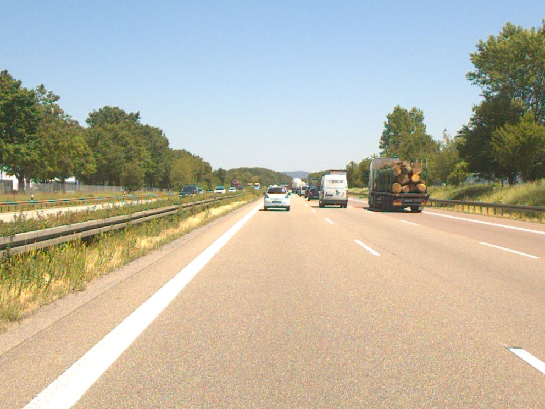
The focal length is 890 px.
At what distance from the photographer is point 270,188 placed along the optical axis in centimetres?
5637

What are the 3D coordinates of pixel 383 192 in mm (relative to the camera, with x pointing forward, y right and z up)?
(65375, 8177, 874)

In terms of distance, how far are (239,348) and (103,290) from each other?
5.58 meters

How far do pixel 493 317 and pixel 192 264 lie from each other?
817 cm

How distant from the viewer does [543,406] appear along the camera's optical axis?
6305 millimetres

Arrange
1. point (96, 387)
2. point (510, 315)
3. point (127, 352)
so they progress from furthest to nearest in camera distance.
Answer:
point (510, 315), point (127, 352), point (96, 387)

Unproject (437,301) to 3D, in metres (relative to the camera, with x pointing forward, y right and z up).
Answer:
(12.19, 2.28, -1.28)

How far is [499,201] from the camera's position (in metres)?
62.5

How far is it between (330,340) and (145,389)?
2.67 m

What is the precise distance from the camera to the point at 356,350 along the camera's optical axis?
844 cm

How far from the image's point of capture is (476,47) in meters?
78.6

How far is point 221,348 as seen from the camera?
849 centimetres

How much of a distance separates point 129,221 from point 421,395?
17893 mm

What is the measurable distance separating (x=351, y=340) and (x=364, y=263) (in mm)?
9387

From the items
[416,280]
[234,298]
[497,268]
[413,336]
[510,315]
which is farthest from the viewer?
[497,268]

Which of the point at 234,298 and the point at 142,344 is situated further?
the point at 234,298

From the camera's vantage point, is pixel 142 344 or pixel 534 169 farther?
pixel 534 169

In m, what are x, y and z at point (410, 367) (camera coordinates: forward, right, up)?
(7.67, 1.19, -1.34)

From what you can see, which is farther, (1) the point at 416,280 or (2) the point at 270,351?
(1) the point at 416,280

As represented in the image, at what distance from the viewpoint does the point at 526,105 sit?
7527 centimetres

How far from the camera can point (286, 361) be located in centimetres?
787

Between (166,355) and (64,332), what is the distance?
1.76 metres

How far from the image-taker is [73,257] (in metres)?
14.6
